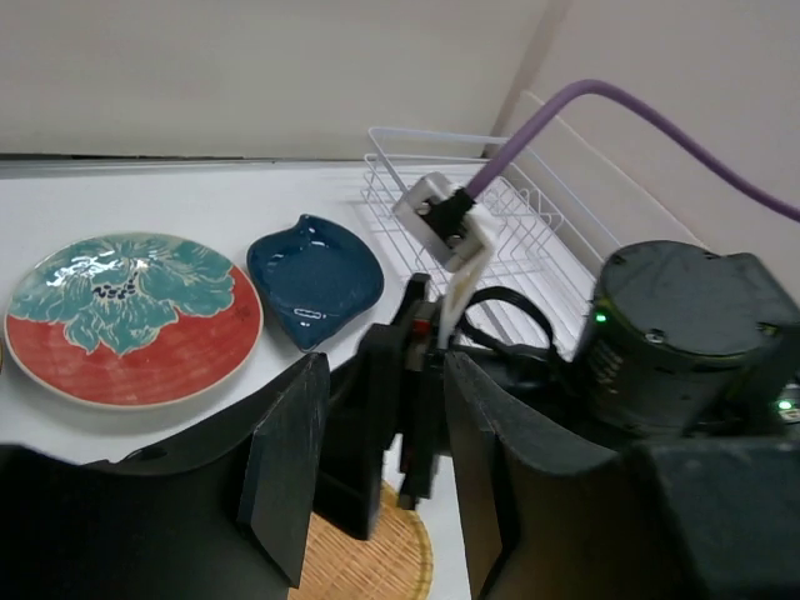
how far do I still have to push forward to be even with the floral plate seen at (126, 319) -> 20.1 centimeters
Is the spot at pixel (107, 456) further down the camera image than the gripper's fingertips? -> yes
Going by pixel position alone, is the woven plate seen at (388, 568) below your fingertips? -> yes
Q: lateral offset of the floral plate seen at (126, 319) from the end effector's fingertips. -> 25.6 centimeters left
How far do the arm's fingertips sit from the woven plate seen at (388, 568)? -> 31.8 centimeters
